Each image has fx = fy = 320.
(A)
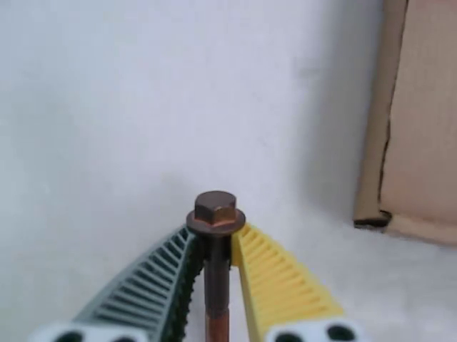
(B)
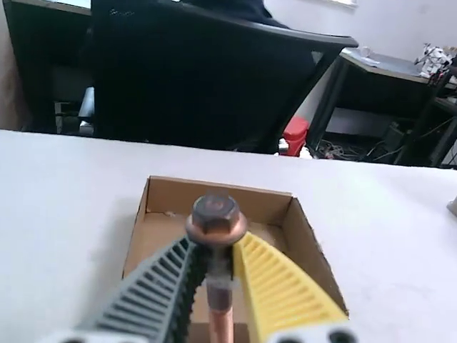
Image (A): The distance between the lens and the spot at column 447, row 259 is 0.147 m.
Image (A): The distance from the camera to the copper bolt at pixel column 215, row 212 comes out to 0.110 m.
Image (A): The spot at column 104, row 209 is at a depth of 0.175 m.
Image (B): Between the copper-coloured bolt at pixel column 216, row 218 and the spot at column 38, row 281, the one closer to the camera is the copper-coloured bolt at pixel column 216, row 218.
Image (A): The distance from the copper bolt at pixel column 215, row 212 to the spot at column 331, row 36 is 0.131 m.
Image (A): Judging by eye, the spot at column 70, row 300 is 0.164 m from the camera.
